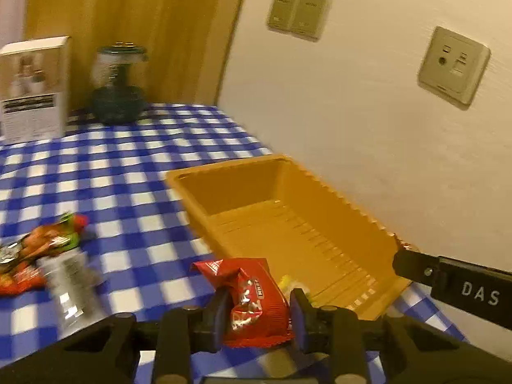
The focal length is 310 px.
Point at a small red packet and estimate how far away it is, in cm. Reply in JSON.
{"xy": [261, 311], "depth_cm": 13.0}
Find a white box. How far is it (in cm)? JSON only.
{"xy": [33, 69], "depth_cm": 37.3}
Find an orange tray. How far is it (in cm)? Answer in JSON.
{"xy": [265, 207], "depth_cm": 45.5}
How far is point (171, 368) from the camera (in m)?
0.065
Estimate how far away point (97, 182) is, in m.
0.408
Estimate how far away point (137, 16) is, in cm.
52.7
